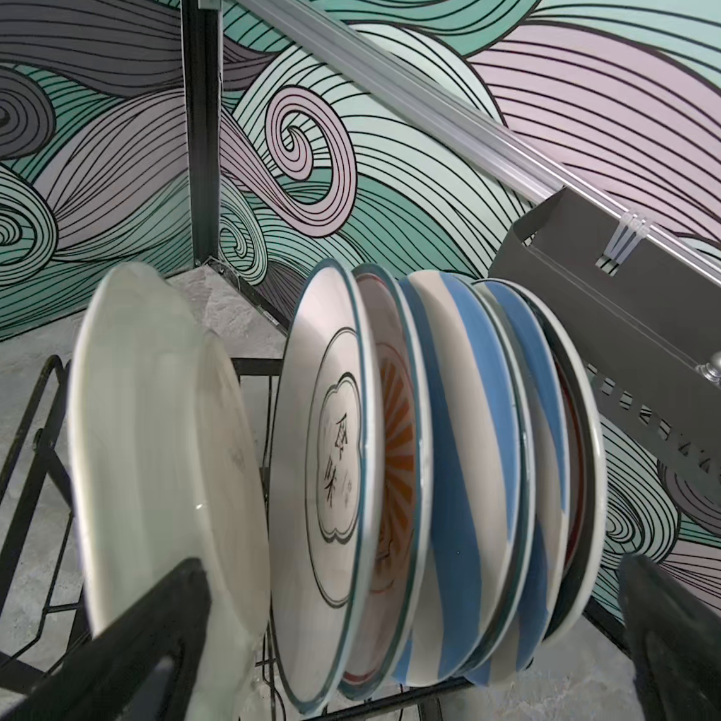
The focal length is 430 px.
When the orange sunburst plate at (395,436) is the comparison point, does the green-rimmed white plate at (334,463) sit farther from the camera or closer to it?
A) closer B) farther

B

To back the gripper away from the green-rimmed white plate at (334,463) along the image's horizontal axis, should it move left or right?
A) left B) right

B

